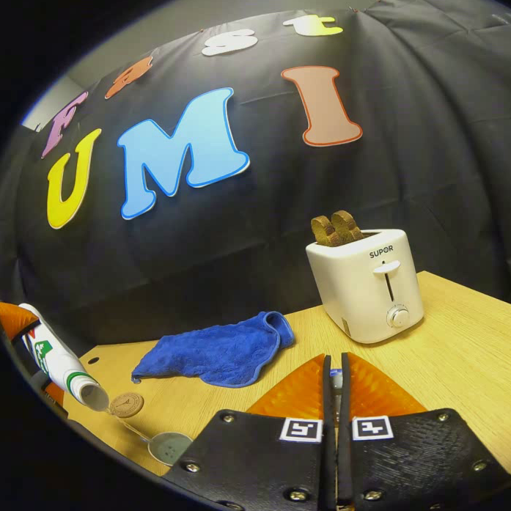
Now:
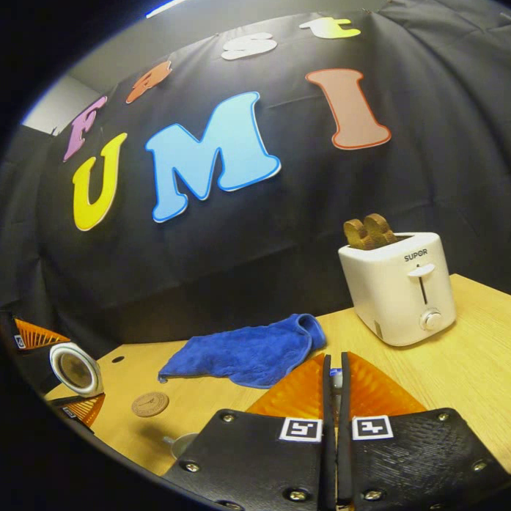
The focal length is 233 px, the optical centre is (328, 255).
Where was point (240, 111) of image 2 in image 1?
[213, 107]
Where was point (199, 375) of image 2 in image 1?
[170, 374]
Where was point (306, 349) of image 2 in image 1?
[275, 347]
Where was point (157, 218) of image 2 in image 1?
[126, 215]
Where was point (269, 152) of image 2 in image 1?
[238, 148]
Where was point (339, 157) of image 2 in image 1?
[310, 154]
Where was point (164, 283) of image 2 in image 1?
[134, 282]
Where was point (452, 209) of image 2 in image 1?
[421, 206]
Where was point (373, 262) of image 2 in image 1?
[339, 258]
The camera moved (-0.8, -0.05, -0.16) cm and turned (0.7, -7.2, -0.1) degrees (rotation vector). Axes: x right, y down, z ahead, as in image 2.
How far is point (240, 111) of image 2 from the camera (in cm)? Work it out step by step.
In image 1: (213, 107)
Lens distortion: too large to triangulate
Estimated depth ≈ 47.1 cm
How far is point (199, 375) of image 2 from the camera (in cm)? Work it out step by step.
In image 1: (170, 374)
Lens distortion: too large to triangulate
Estimated depth ≈ 33.9 cm
